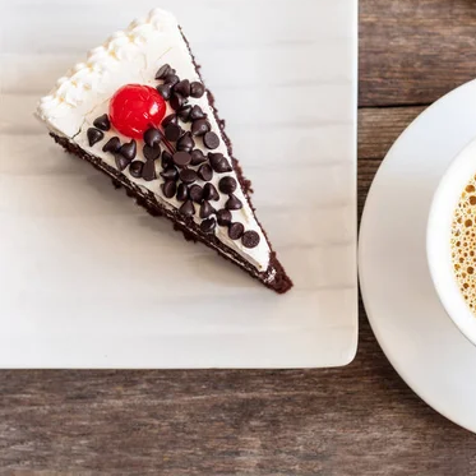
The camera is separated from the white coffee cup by 17.4 inches.
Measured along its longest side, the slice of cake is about 4.6 inches.
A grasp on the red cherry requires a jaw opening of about 0.8 inches.
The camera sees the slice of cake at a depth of 18.4 inches.
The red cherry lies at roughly 18.1 inches from the camera.
